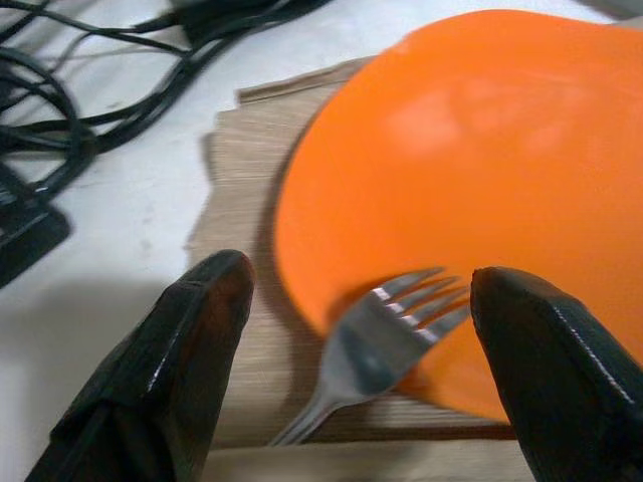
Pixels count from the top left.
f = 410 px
Of the spot at pixel (527, 354) and the spot at pixel (241, 117), the more remote from the camera is the spot at pixel (241, 117).
The estimated depth of the spot at pixel (442, 276) from the camera is 14.1 cm.
The spot at pixel (85, 157) lies at roughly 24.6 cm from the camera.
Measured in 3D, the distance from the spot at pixel (85, 157) to the spot at pixel (442, 276) is 22.3 cm.
